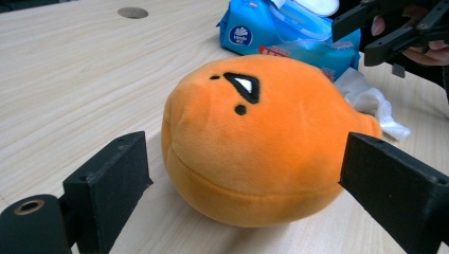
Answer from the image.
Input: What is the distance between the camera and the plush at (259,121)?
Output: 111 millimetres.
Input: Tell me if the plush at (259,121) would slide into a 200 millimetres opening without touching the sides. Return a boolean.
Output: True
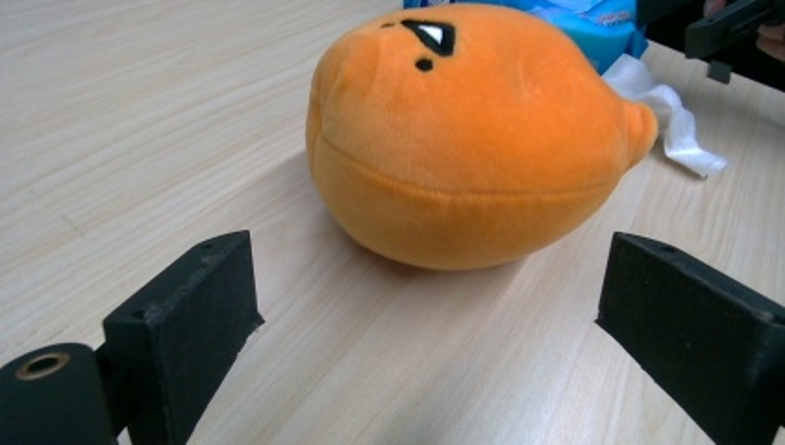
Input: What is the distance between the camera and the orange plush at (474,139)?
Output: 128 millimetres.
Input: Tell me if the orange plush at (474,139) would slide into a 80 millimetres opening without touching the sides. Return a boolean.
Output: False
